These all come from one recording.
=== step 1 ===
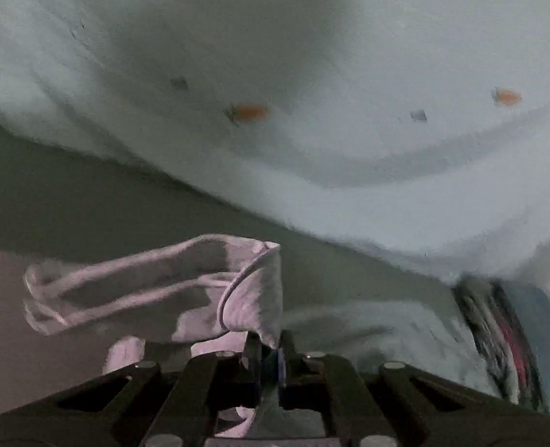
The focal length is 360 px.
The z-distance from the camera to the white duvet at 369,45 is 514 millimetres.
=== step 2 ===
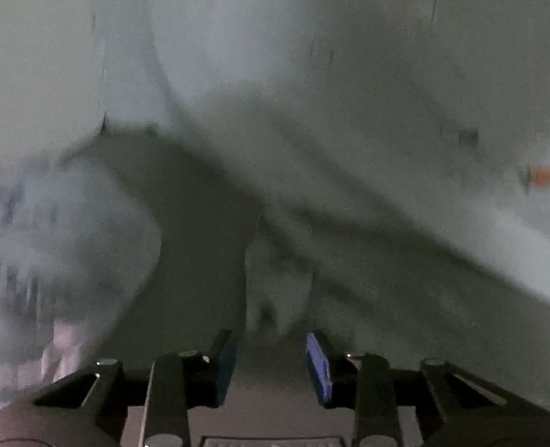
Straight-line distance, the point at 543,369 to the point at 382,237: 292 millimetres.
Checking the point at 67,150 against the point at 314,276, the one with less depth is the point at 314,276.
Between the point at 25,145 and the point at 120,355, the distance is 325 millimetres.
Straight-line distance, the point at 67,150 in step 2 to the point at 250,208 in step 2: 294 millimetres.
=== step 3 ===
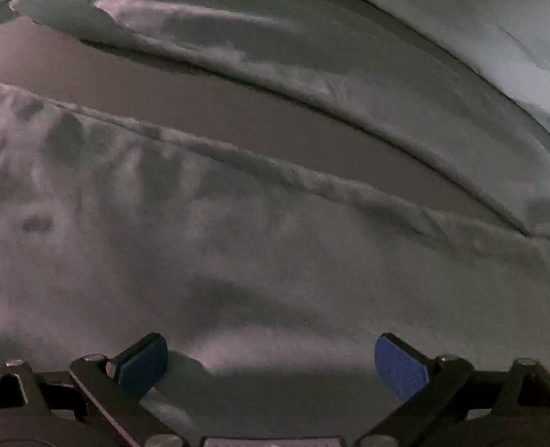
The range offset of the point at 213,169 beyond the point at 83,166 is 31 millimetres.
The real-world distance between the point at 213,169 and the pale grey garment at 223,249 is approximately 51 millimetres.
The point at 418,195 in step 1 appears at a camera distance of 663 millimetres.
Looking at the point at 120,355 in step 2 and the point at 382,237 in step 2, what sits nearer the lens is the point at 120,355 in step 2.
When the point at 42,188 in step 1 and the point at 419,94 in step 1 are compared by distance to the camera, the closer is the point at 42,188 in step 1.
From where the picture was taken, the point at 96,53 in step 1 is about 483 millimetres away.
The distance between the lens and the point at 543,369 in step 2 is 345 millimetres.
